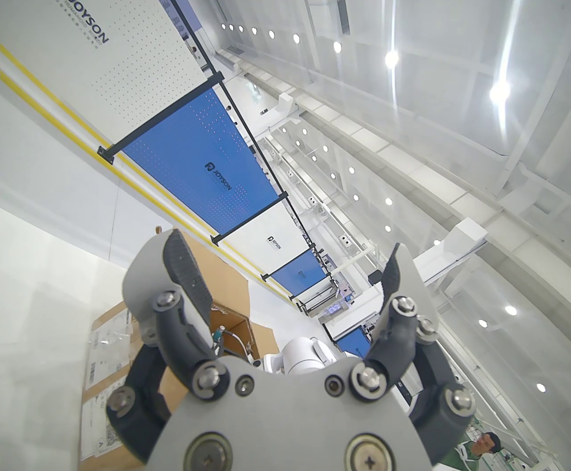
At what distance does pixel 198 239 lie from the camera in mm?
2489

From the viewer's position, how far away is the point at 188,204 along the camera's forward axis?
2395 mm

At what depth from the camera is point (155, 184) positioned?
2123 millimetres

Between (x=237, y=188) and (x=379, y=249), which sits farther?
(x=379, y=249)

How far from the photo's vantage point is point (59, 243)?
15.78 inches

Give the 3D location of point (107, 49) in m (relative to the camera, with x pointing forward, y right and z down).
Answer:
(1.345, -1.222, -1.269)

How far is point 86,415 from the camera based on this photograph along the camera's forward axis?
275mm

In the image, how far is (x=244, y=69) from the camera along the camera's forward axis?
7858mm

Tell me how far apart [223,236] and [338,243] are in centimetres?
508.2

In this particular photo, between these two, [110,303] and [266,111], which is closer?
[110,303]

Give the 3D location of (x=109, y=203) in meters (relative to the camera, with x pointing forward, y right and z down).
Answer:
(1.506, -1.266, -0.232)

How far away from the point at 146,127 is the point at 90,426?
2.116 meters

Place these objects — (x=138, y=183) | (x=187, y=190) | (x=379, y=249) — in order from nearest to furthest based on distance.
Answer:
(x=138, y=183)
(x=187, y=190)
(x=379, y=249)

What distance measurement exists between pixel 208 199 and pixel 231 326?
6.935 feet

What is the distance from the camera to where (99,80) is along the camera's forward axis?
4.742ft

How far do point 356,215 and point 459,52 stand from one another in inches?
197.20

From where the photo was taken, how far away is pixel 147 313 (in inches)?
3.02

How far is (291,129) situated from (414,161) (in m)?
4.689

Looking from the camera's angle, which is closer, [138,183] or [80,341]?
[80,341]

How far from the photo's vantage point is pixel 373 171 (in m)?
5.969

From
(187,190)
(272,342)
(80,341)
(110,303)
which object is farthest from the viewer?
(187,190)

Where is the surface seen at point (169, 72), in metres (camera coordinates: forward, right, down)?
(1.575, -0.893, -1.250)

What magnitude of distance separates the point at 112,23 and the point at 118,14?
2.77 inches
